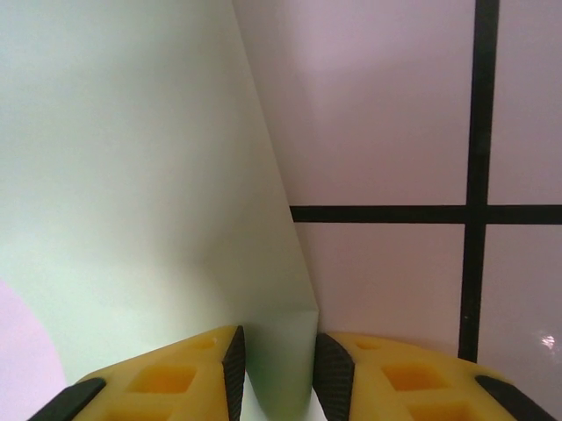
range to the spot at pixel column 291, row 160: 73 mm.
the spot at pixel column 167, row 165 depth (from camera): 80 mm.
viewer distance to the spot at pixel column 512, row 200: 63 mm.
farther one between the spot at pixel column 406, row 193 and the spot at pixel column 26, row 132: The spot at pixel column 26, row 132.
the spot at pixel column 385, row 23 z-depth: 62 mm.
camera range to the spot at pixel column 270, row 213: 76 mm.
